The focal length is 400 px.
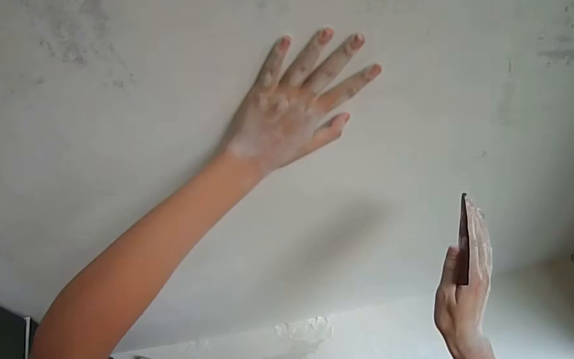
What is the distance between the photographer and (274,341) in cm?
96.5

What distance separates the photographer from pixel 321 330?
97.8cm

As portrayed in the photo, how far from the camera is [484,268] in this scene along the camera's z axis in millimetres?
401

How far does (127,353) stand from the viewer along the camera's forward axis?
1028 mm

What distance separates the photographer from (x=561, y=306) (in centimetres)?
92.1

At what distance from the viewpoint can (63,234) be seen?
0.523 metres

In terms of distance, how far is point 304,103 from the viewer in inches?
15.68

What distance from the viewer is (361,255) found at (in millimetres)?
776
